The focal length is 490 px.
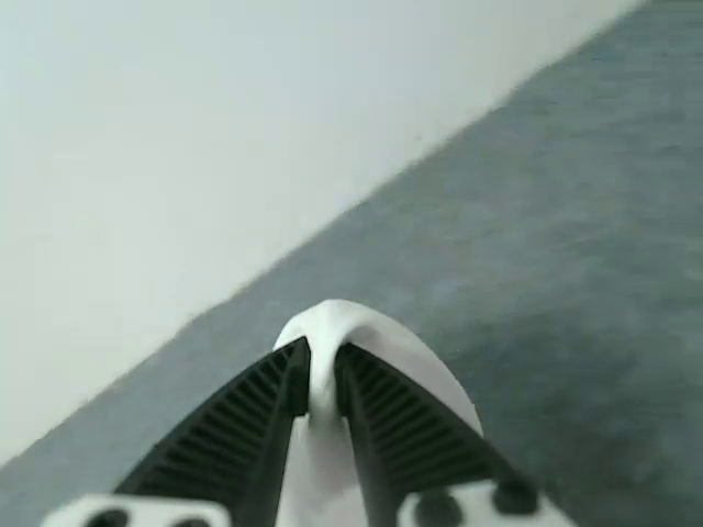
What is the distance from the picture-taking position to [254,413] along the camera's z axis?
101 mm

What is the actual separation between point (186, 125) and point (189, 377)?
234 mm

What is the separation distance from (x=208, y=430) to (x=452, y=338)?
29.2 centimetres

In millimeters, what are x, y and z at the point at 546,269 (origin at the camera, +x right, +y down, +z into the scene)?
(145, 3, 367)

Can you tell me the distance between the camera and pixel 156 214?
0.451 metres

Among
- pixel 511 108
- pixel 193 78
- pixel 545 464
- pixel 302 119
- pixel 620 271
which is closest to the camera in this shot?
pixel 545 464

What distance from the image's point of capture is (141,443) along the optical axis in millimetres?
452

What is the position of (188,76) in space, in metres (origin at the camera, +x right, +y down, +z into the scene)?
(-0.132, -0.154, 0.406)

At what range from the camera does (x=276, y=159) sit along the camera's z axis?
0.468 m

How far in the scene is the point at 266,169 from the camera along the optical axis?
46.9 centimetres

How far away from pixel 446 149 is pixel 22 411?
511mm

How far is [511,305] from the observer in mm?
361

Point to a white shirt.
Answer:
[363,340]

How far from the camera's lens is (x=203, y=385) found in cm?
46.1

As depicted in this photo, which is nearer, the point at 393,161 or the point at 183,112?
the point at 183,112

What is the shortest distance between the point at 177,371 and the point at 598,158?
1.410 feet

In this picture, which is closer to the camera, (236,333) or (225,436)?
(225,436)

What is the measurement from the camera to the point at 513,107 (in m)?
0.508
